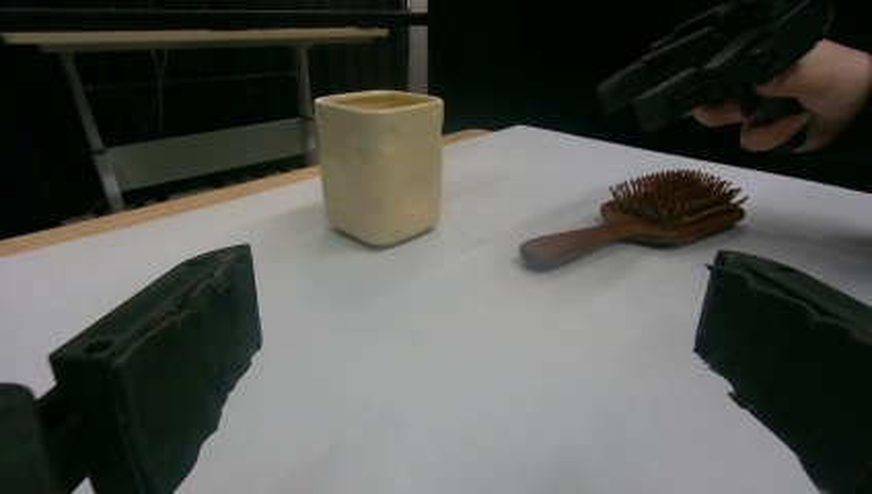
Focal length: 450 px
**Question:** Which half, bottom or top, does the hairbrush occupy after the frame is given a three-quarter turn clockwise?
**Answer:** Top

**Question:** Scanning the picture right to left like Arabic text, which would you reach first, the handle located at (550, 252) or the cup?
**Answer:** The handle

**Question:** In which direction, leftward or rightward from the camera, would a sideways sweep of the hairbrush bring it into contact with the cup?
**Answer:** Leftward

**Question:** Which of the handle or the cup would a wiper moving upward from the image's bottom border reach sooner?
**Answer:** The handle

